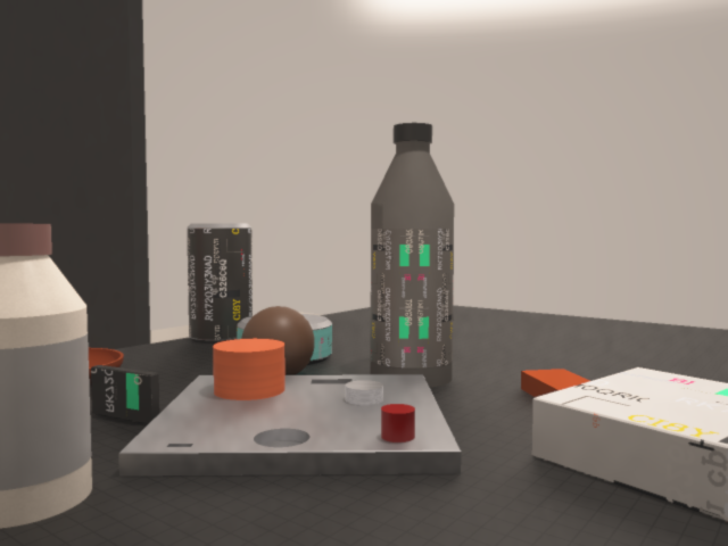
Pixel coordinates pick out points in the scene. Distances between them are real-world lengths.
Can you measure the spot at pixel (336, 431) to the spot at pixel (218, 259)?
33.5 centimeters

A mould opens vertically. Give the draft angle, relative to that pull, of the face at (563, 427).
0°

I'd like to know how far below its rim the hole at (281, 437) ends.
0.6 centimeters

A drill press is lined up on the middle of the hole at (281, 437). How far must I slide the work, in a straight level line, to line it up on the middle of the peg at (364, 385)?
8.0 centimeters

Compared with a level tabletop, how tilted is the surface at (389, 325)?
90°

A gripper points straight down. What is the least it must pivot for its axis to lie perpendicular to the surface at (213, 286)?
90°

